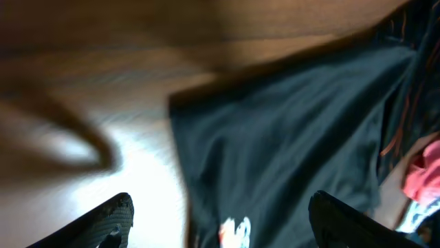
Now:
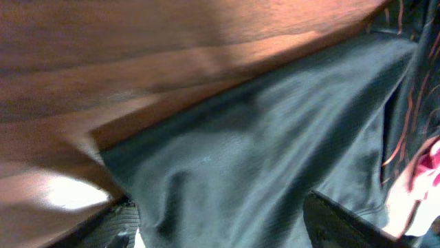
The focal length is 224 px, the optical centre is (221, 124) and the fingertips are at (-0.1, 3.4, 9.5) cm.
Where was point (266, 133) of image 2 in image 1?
[288, 115]
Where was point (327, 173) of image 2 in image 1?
[333, 155]
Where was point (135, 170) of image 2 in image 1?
[192, 128]
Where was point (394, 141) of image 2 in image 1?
[391, 135]
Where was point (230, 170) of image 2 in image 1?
[258, 141]
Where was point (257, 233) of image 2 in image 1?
[273, 198]
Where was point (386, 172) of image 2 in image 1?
[382, 161]
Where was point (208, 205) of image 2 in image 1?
[239, 168]
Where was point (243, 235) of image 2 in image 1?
[263, 197]
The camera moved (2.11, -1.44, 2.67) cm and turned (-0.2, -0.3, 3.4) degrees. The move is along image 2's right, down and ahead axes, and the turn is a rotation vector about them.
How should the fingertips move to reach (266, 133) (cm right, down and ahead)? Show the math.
Match in image 1: (288, 115)
Lens distortion: small
Without the rotation = (288, 115) rotated by (0.2, 0.3, -3.4) degrees = (289, 110)
Disparity in x = 289 − 266 = 23 px
Pixels from centre = 289 − 221 = 68 px
Depth = (focal length × move right − pixels from centre × move ahead) / disparity = (224 × 2.11 − 68 × 2.67) / 23 = (472.64 − 181.56) / 23 = 291.08 / 23 = 12.7 cm
Right of the camera = (x − centre x) × depth / focal length = (266 − 221) × 12.7 / 224 = 2.6 cm
Down from the camera = (y − centre y) × depth / focal length = (133 − 124) × 12.7 / 224 = 0.5 cm
From the fingertips = (right, down, depth) − fingertips = (2.6, 0.5, 12.7) − (-0.1, 3.4, 9.5) = (2.7, -2.9, 3.2) cm
If I closed now, would that point be between the fingertips? no
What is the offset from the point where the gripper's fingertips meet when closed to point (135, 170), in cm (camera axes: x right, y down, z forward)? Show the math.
Match in image 1: (192, 128)
Lens distortion: small
Without the rotation = (192, 128) rotated by (0.2, 0.3, -3.4) degrees = (193, 129)
Disparity in x = 193 − 135 = 58 px
Pixels from centre = 193 − 221 = -28 px
Depth = (focal length × move right − pixels from centre × move ahead) / disparity = (224 × 2.11 − (-28) × 2.67) / 58 = (472.64 − (-74.76)) / 58 = 547.4 / 58 = 9.4 cm
Right of the camera = (x − centre x) × depth / focal length = (135 − 221) × 9.4 / 224 = -3.6 cm
Down from the camera = (y − centre y) × depth / focal length = (170 − 124) × 9.4 / 224 = 1.9 cm
From the fingertips = (right, down, depth) − fingertips = (-3.6, 1.9, 9.4) − (-0.1, 3.4, 9.5) = (-3.5, -1.5, -0.1) cm
If I closed now, would that point be between the fingertips? maybe
